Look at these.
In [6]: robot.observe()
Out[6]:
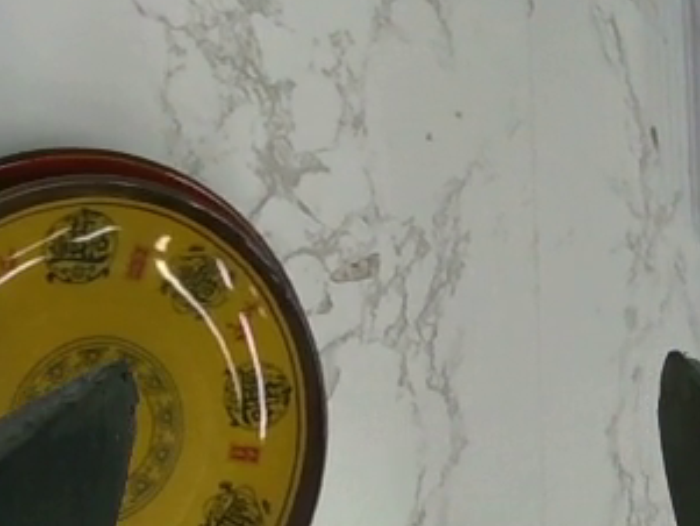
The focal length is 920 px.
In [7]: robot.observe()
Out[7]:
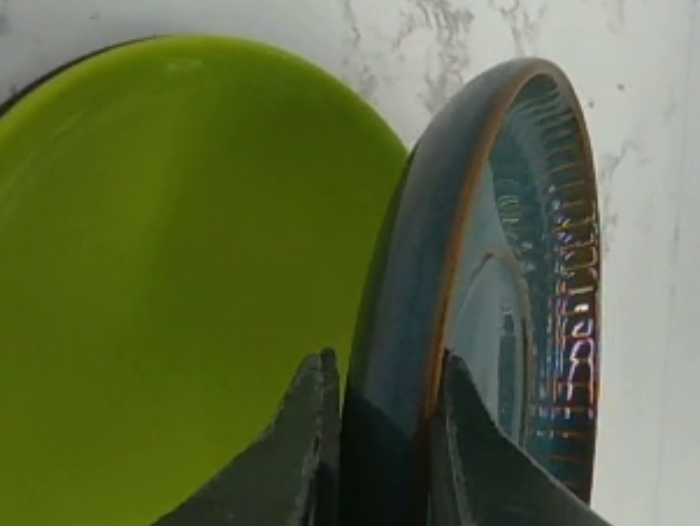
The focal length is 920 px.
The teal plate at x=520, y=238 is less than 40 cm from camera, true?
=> yes
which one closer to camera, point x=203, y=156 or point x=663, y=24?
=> point x=203, y=156
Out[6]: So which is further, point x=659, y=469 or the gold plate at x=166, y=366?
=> point x=659, y=469
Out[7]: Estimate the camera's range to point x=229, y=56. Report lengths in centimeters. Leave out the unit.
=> 20.7
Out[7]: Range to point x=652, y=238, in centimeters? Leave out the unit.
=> 37.8
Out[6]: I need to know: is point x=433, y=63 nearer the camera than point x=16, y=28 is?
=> no
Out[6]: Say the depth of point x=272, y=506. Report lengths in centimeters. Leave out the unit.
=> 30.0
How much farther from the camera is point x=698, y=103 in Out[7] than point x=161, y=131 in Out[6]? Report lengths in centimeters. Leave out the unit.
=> 10.0
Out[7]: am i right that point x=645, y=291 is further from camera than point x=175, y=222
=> yes
